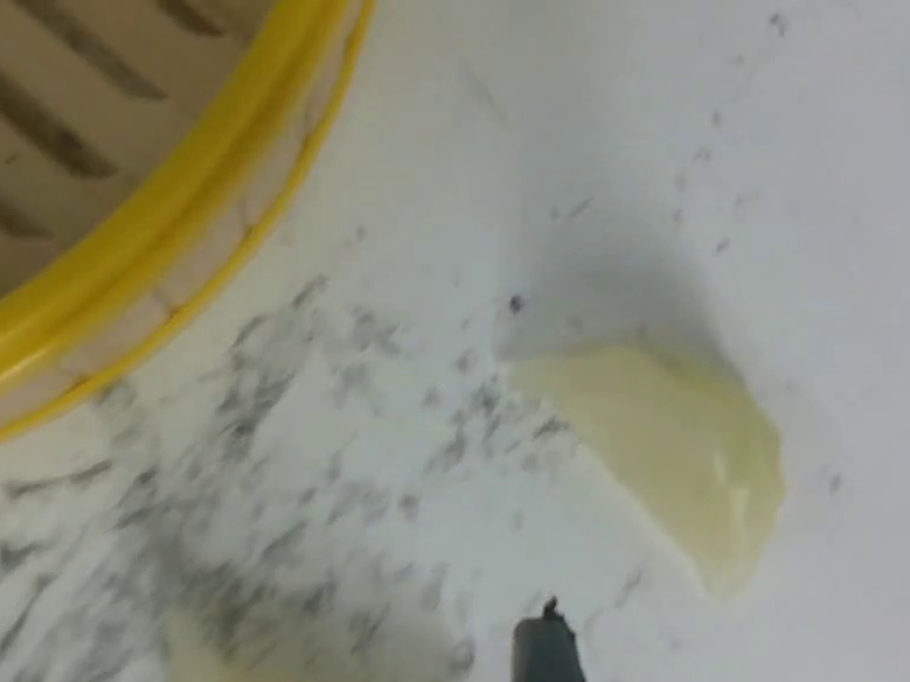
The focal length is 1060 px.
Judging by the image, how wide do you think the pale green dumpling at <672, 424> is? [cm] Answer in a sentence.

A gripper closing on the pale green dumpling at <672, 424> needs an opening of about 3.0 cm.

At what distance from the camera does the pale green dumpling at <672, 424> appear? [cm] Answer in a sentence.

The estimated depth of the pale green dumpling at <672, 424> from the camera is 20.4 cm.

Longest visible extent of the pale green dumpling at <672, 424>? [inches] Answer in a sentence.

End to end, the pale green dumpling at <672, 424> spans about 2.0 in.

